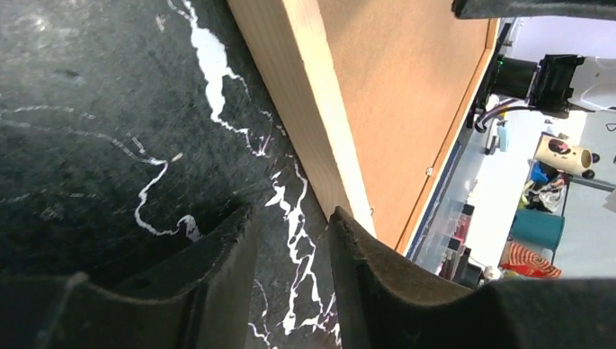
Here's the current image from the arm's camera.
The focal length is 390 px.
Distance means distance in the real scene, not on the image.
The distance from point (236,276) to point (248,165) is 1.9 inches.
The distance from point (316,189) to point (73,229) is 4.7 inches.
The distance from point (158,46) to point (31,78) is 1.2 inches.
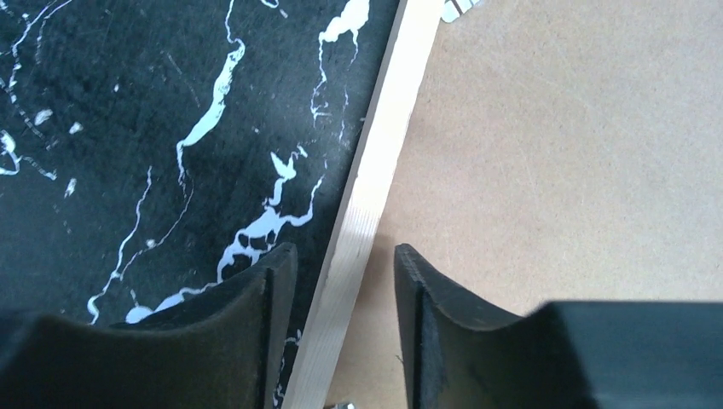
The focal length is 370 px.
The distance from point (466,319) to point (500,248) is 4.5 inches.
The distance from point (601,210) to point (107,33) is 9.1 inches.
The distance from point (141,115) to point (250,254) is 2.8 inches.
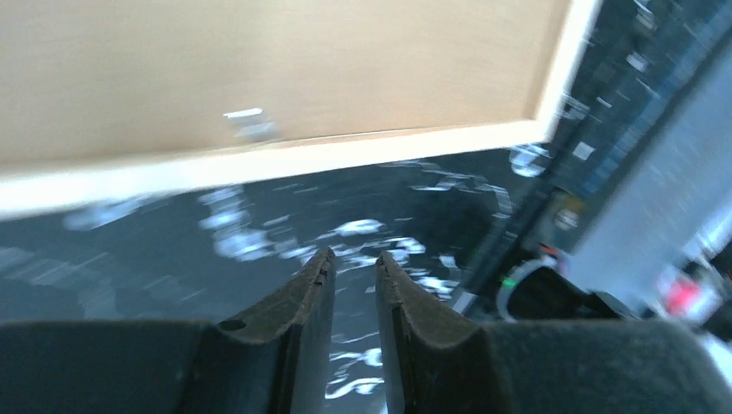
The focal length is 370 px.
The distance from point (473,245) to point (343,203) is 5.9 inches.
The distance from point (82,228) to point (321,180) is 4.7 inches.
The distance from point (303,370) to point (210,237) is 5.7 inches.
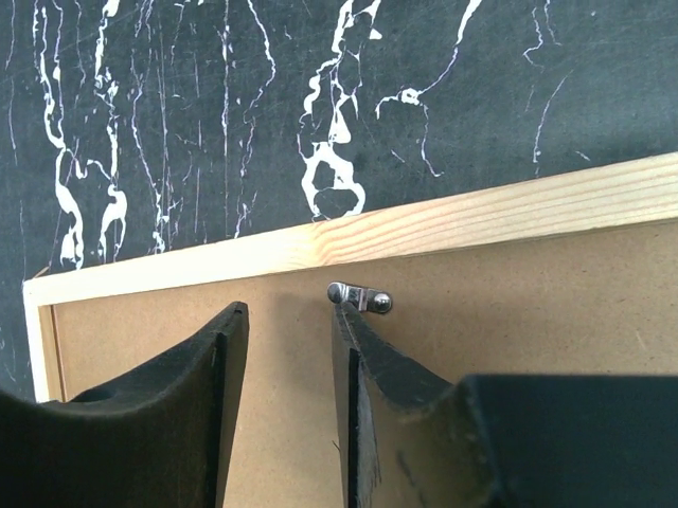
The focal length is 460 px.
The distance from point (420,96) to point (78,179) is 7.5 inches.
The distance from point (107,127) to point (323,60) is 5.1 inches.
The distance from point (301,411) to point (629,324) is 4.2 inches.
